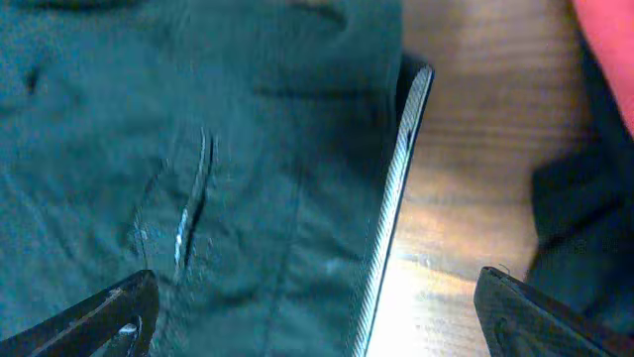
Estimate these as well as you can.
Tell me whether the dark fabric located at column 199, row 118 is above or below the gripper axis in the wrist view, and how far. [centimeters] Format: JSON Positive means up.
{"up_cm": 2.3}
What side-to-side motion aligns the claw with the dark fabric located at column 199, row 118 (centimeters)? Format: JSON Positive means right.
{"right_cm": -7.0}
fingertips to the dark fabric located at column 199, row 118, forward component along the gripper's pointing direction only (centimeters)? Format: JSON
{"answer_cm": 11.9}
